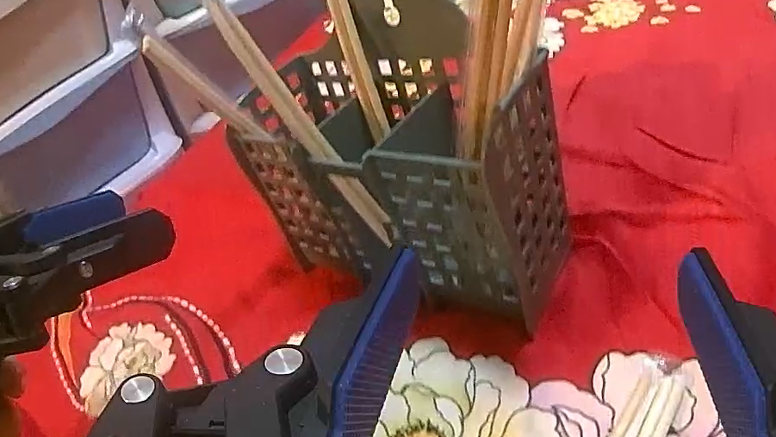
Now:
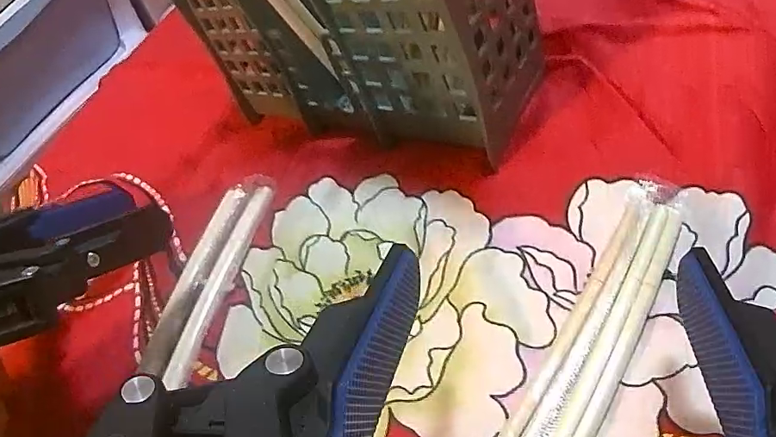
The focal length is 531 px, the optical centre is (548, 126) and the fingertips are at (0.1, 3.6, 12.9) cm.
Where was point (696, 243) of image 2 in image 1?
[695, 406]
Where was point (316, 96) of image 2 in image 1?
[372, 261]
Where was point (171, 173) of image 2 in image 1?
[228, 308]
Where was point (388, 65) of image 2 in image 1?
[444, 253]
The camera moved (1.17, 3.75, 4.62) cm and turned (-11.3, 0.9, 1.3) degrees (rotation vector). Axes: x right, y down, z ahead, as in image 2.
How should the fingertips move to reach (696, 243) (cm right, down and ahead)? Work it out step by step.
Match in image 1: (695, 406)
Lens distortion: too large to triangulate
Depth ≈ 17.0 cm
Right of the camera ≈ 5.0 cm
Down from the camera ≈ 3.9 cm
From the fingertips = (right, down, depth) - fingertips = (5.0, 3.9, 17.0) - (0.1, 3.6, 12.9) = (4.9, 0.3, 4.1) cm
Would closing now pinch that exact spot? no
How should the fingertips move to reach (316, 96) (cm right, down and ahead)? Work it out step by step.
Match in image 1: (372, 261)
Lens distortion: too large to triangulate
Depth ≈ 24.4 cm
Right of the camera ≈ -11.4 cm
Down from the camera ≈ -1.5 cm
From the fingertips = (right, down, depth) - fingertips = (-11.4, -1.5, 24.4) - (0.1, 3.6, 12.9) = (-11.5, -5.1, 11.5) cm
Would closing now pinch that exact spot? no
